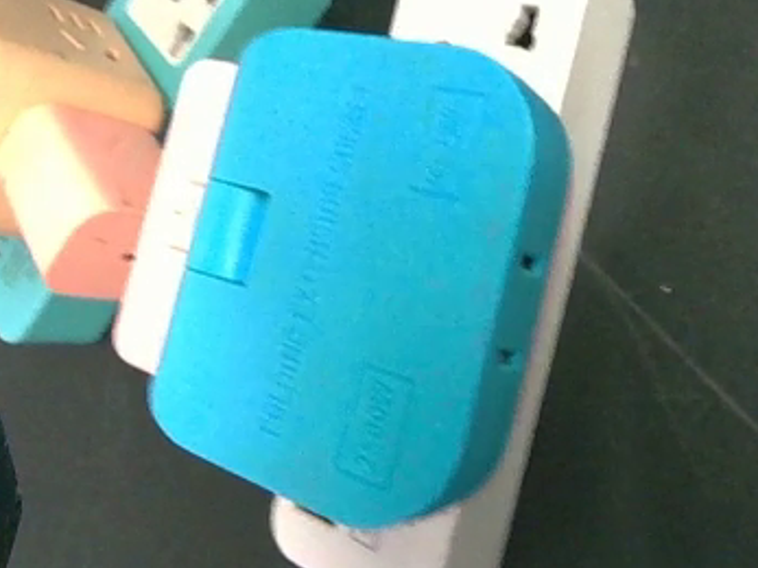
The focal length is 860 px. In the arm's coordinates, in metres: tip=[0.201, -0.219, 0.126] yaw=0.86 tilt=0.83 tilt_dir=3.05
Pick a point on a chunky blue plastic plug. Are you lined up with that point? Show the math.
Chunky blue plastic plug: pixel (359, 276)
Going straight down, the gripper lands at: (456, 457)
Offset right in the image ≈ -0.015 m
Offset up in the image ≈ 0.022 m
Image right, in the arm's axes = (cos(yaw), sin(yaw)) = (cos(0.86), sin(0.86)) = (0.652, 0.758)
Image up, in the arm's axes = (-sin(yaw), cos(yaw)) = (-0.758, 0.652)
Move = offset right * image right + offset up * image up = -0.015 * (0.652, 0.758) + 0.022 * (-0.758, 0.652) = (-0.026, 0.003) m
Goal = tip + move = (0.201, -0.219) + (-0.026, 0.003) = (0.175, -0.216) m
Distance to move = sqrt((-0.026)^2 + 0.003^2) = 0.026 m
Lined up (within 0.02 m)? 0.026 >= 0.02, so no
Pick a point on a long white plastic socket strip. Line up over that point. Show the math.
Long white plastic socket strip: pixel (542, 60)
Going straight down, the gripper lands at: (456, 457)
Offset right in the image ≈ -0.020 m (measured in the arm's xy plane; from this camera angle, the point appears right of the landing spot)
Offset up in the image ≈ 0.075 m
Image right, in the arm's axes = (cos(yaw), sin(yaw)) = (cos(0.86), sin(0.86)) = (0.652, 0.758)
Image up, in the arm's axes = (-sin(yaw), cos(yaw)) = (-0.758, 0.652)
Move = offset right * image right + offset up * image up = -0.020 * (0.652, 0.758) + 0.075 * (-0.758, 0.652) = (-0.070, 0.034) m
Goal = tip + move = (0.201, -0.219) + (-0.070, 0.034) = (0.131, -0.185) m
Distance to move = sqrt((-0.070)^2 + 0.034^2) = 0.078 m
Lined up already (within 0.02 m)? 0.078 >= 0.02, so no
